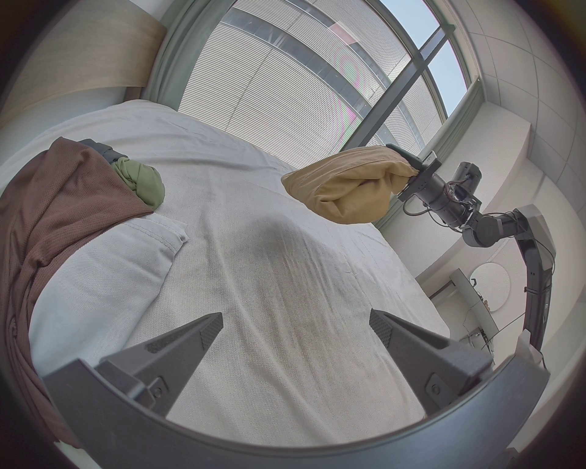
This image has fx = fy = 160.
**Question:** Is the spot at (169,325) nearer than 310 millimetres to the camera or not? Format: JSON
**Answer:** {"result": true}

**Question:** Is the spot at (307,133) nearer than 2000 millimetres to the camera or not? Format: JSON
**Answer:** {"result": true}

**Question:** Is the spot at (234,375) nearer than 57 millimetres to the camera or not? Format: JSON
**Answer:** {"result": false}

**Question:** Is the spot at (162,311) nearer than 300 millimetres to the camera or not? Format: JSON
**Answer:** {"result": true}

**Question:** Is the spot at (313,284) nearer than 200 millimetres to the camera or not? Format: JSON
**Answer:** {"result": false}

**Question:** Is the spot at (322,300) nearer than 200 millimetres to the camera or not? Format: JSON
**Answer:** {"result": false}

